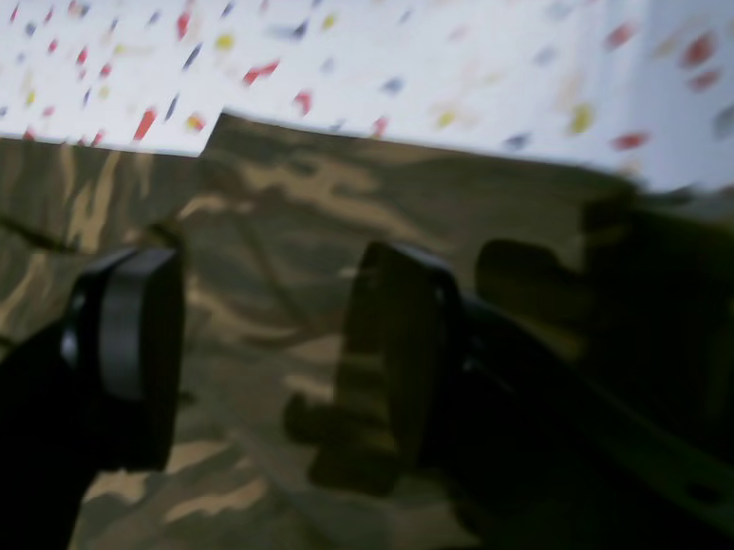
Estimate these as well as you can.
Taking point 111,322 as the closer one, how much farther is point 141,42, in cm? Format: JSON Answer: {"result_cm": 18.3}
50cm: is point 261,75 farther than that from the camera? Format: JSON Answer: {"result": false}
How far away from the viewer does point 558,223 sit, in cm? Format: JSON Answer: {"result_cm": 21.8}
I need to know if point 47,245 is closer than 11cm to the camera. Format: JSON Answer: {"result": false}
Checking: how far is point 715,218 from my camera right now, in cm? Format: JSON Answer: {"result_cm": 21.3}
